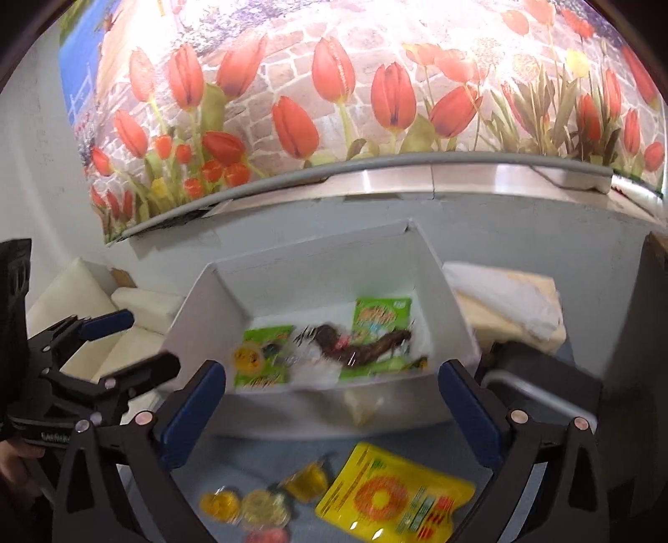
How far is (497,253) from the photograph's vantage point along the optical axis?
34.6cm

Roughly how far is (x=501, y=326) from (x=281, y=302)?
0.298 metres

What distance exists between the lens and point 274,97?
28.2cm

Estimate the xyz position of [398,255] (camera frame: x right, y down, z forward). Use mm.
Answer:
(91, -43, 326)

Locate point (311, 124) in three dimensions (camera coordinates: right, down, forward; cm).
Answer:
(-2.5, -22.9, 30.5)

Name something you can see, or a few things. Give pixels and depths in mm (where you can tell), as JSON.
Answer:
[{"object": "yellow packet", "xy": [397, 497], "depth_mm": 161}, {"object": "jelly cups", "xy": [263, 508]}]

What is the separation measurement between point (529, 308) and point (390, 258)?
0.621ft

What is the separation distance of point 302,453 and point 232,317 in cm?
22.9

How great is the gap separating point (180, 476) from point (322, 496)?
0.603 ft

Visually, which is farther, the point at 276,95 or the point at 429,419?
the point at 276,95

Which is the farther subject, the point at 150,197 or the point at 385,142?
the point at 150,197

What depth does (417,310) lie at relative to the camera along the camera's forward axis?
334mm

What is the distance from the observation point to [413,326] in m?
0.314

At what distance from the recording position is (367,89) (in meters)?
0.254

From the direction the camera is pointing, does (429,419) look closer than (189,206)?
Yes

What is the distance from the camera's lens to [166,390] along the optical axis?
185mm

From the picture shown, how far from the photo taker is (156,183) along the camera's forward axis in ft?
1.393

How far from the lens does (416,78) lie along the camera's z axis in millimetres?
227
